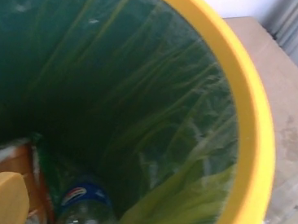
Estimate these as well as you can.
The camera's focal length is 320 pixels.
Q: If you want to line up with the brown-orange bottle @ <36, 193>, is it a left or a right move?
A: left
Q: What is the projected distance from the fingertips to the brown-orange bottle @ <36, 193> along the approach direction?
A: 0.137 m
